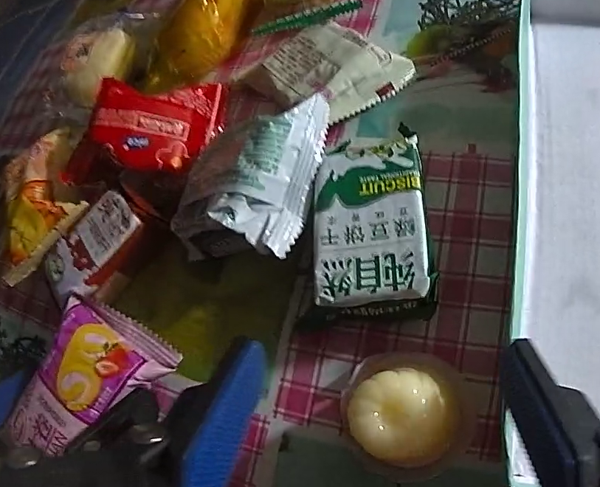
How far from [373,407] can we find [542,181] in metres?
0.12

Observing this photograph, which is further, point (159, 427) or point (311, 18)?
point (311, 18)

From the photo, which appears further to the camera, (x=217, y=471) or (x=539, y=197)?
(x=539, y=197)

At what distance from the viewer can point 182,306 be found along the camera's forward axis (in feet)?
0.69

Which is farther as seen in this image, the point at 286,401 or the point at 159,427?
the point at 286,401

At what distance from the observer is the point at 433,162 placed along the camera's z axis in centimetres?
19.0

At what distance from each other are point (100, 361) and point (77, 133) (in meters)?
0.17

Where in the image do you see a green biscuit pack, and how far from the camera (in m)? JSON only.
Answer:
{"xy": [373, 243], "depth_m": 0.158}

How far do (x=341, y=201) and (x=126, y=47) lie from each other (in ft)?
0.71

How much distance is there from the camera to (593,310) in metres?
0.14

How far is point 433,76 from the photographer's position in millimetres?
209

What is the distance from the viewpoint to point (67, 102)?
277 mm

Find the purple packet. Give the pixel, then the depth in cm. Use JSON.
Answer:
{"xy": [89, 384], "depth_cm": 16.9}

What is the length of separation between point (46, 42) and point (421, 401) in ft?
1.71

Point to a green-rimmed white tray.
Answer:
(528, 174)

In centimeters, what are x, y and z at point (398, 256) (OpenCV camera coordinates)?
(3.4, 0.5, 15.3)

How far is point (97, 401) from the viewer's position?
0.17 m

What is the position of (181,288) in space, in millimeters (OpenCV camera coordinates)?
(-58, 22, 213)

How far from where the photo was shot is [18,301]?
261mm

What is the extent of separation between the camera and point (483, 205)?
0.17 metres

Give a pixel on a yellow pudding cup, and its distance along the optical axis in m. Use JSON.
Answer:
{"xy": [403, 413], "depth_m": 0.122}

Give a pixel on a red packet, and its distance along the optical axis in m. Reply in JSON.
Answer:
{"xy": [156, 136], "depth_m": 0.217}
